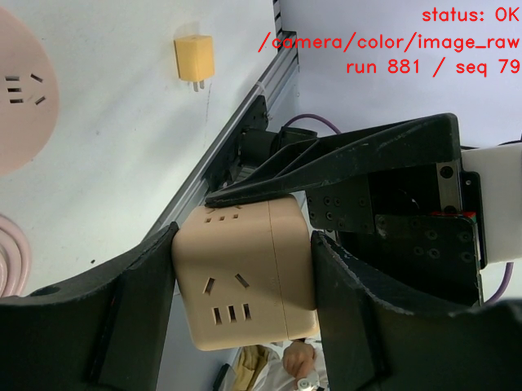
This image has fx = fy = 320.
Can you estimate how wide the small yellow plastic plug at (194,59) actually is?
4.2 cm
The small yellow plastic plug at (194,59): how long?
6.1 cm
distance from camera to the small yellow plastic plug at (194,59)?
34.2 cm
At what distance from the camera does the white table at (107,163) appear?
29.8 cm
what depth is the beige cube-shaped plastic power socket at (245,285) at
13.0 cm
